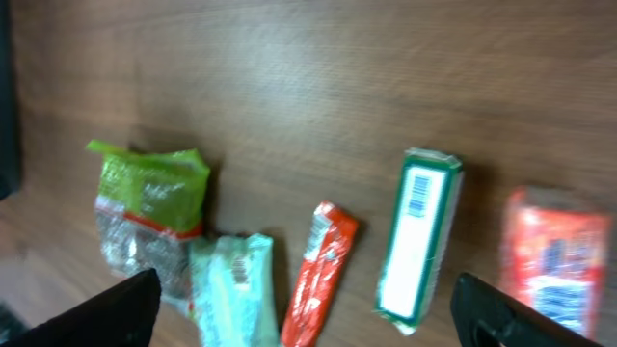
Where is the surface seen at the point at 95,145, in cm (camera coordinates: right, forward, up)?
(-20.8, 30.8, 2.7)

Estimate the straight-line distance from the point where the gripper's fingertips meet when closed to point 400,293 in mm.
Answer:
96

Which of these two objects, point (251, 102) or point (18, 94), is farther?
point (18, 94)

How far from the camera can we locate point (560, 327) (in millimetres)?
63

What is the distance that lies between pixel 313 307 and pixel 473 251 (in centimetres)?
11.6

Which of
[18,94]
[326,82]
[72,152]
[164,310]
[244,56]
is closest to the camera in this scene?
[326,82]

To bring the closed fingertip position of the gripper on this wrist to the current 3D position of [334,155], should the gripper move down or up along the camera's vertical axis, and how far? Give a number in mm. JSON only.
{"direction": "up", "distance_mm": 46}

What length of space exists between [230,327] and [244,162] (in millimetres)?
132

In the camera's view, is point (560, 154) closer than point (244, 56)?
Yes

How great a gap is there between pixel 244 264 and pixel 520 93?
20.7 cm

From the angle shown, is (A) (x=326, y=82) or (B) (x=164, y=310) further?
(B) (x=164, y=310)

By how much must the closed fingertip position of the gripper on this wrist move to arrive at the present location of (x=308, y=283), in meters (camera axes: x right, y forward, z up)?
(0.003, 0.131, -0.045)

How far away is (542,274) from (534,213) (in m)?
0.023

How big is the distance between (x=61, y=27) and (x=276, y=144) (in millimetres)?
331

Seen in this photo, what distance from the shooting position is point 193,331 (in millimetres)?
324

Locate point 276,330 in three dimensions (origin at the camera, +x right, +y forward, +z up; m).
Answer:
(-0.024, 0.252, -0.127)

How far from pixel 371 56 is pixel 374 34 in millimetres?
13

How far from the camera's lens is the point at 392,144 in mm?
192

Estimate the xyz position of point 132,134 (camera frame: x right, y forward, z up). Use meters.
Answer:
(-0.181, 0.325, 0.040)

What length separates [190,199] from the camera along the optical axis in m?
0.265

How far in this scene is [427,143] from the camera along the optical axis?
182mm

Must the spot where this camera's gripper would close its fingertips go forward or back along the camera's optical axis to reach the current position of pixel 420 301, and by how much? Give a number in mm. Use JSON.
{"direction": "forward", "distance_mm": 70}

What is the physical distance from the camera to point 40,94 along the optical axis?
1.365ft

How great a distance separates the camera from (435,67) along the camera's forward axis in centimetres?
17.4

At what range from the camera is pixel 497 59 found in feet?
0.520

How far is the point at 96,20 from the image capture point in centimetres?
32.7

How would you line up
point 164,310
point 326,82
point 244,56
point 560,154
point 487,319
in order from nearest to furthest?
1. point 487,319
2. point 560,154
3. point 326,82
4. point 244,56
5. point 164,310
